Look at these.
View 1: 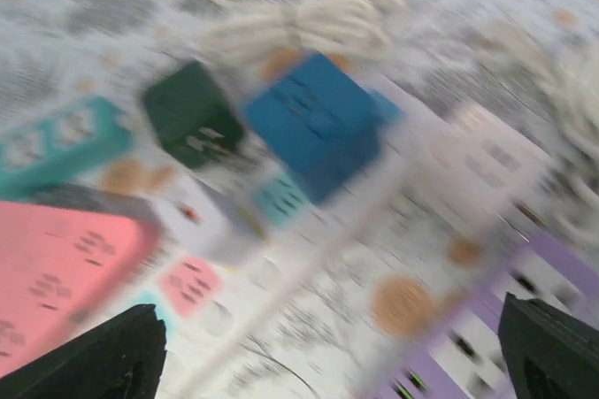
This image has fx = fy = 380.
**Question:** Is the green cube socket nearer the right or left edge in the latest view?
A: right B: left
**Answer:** B

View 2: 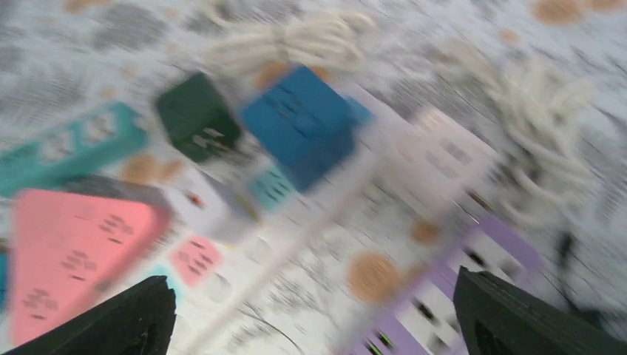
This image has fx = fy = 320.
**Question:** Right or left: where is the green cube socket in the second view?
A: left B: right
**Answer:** A

